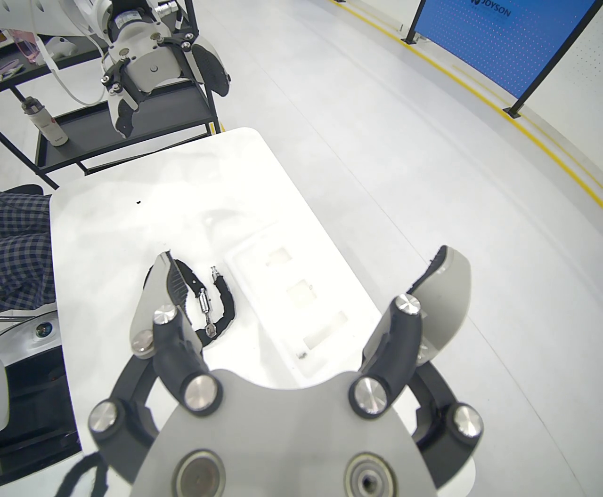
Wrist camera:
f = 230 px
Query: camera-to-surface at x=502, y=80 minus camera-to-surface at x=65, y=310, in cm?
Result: By about 135.4 centimetres.
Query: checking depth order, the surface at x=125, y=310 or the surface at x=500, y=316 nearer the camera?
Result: Going with the surface at x=125, y=310.
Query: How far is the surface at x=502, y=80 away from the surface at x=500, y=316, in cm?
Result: Just about 213.6 centimetres.
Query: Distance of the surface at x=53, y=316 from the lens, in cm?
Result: 64.3 centimetres from the camera.
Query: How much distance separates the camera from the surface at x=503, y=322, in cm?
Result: 106.9 centimetres or so.
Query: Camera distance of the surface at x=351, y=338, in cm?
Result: About 42.3 centimetres from the camera.
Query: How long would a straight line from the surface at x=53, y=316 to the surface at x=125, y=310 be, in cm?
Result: Around 44.5 centimetres, point to point.
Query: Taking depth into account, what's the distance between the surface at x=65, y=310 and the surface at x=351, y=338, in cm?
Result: roughly 57.8 centimetres
